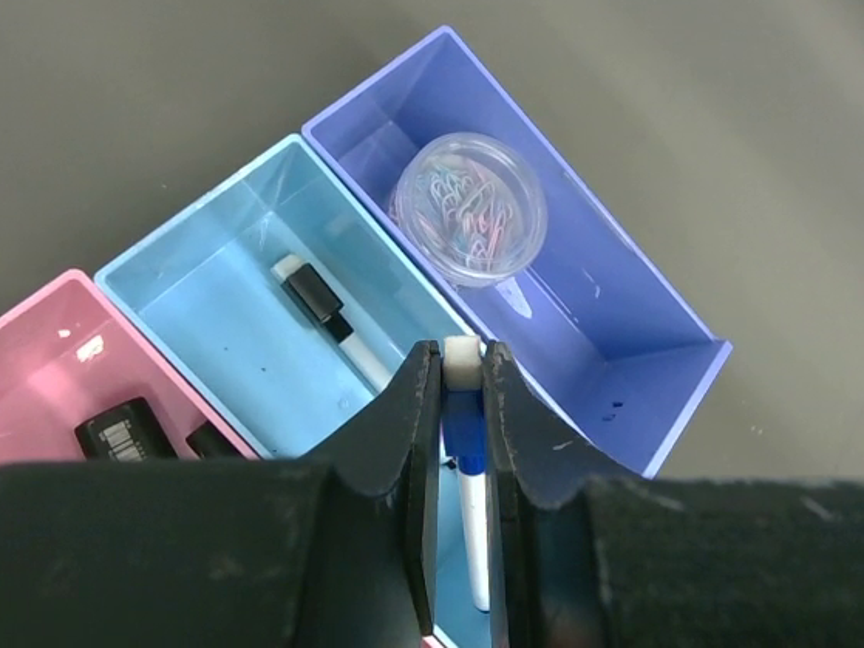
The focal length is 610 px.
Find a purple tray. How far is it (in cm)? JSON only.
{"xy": [606, 339], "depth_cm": 28.6}
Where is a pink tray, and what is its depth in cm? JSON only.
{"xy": [64, 358], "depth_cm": 21.4}
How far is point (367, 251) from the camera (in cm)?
21.2
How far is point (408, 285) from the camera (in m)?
0.207
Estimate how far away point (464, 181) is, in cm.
24.1
